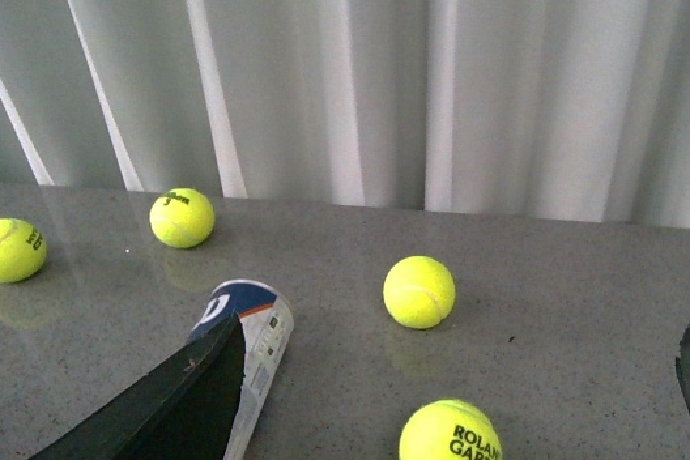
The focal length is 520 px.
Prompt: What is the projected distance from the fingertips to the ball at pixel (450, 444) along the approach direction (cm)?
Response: ~12.4 cm.

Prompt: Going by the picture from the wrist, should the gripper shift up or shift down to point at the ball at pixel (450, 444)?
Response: Down.

